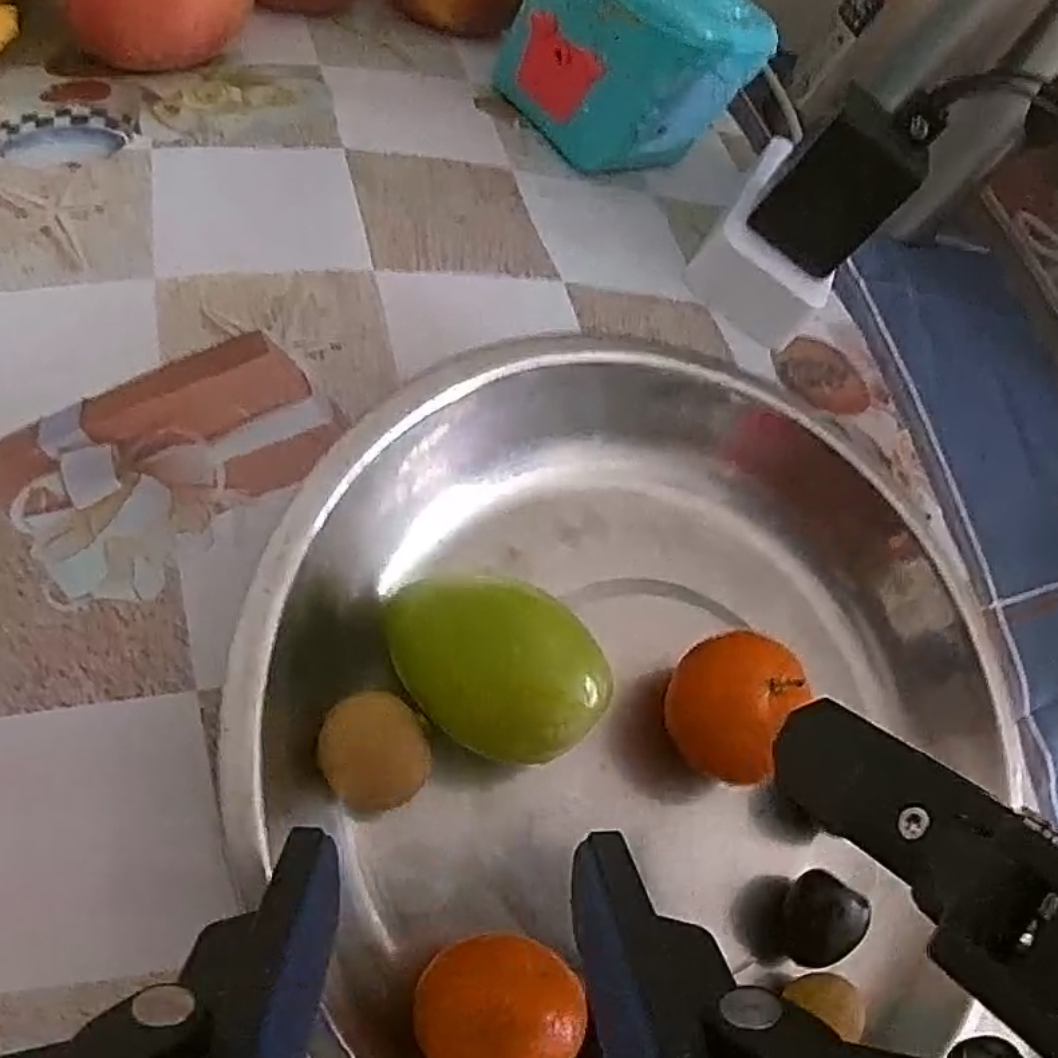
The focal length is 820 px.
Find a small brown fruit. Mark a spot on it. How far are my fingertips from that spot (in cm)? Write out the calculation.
Where the fingertips would meet: pixel (445, 848), depth ≈ 13.1 cm
Small brown fruit: pixel (374, 751), depth ≈ 17.0 cm
Ahead = object depth − fingertip depth = 17.0 − 13.1 = 3.9 cm
Right of the fingertips ≈ -1.5 cm
Down from the fingertips ≈ -1.0 cm
Total distance = √(ahead² + right² + down²) = √(3.9² + (-1.5)² + (-1.0)²) = 4.3 cm
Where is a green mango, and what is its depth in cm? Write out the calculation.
Location: (497, 671)
Edge pixels: (435, 578), (564, 753)
Apparent size = √((564 − 435)² + (753 − 578)²) = 217 px
Actual size ≈ 4.8 cm
Distance from the camera = focal length × actual size ÷ apparent size = 820 × 4.8 ÷ 217 = 18.1 cm
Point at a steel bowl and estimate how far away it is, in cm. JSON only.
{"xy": [608, 390], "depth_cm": 21.8}
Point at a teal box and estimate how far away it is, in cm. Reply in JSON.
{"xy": [628, 48], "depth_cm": 23.2}
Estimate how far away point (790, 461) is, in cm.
23.7
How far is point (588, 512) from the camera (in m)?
0.230
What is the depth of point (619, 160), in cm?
28.2
